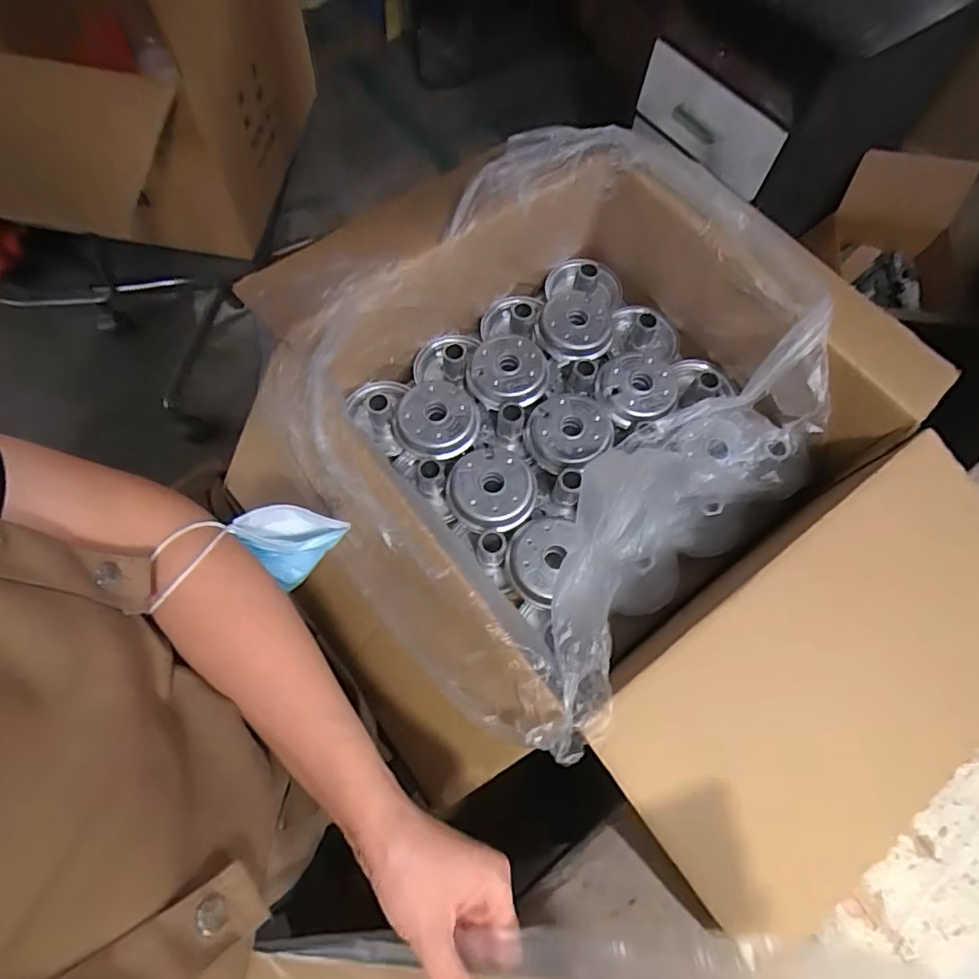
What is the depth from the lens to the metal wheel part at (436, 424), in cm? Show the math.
Edges: (393, 419), (480, 419)
Actual size across the line of sight ≈ 9.1 cm
Size in pixels = 480 - 393 = 87 px
Focal length ≈ 570 px
Depth = focal length × actual size / size in pixels = 570 × 9.1 / 87 = 59.6 cm
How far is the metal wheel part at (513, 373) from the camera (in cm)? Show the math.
Edges: (466, 372), (550, 372)
Actual size across the line of sight ≈ 9.1 cm
Size in pixels = 550 - 466 = 84 px
Depth = focal length × actual size / size in pixels = 570 × 9.1 / 84 = 61.8 cm
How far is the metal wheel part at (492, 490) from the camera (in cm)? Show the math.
Edges: (445, 490), (537, 490)
Actual size across the line of sight ≈ 9.2 cm
Size in pixels = 537 - 445 = 92 px
Depth = focal length × actual size / size in pixels = 570 × 9.2 / 92 = 57.0 cm
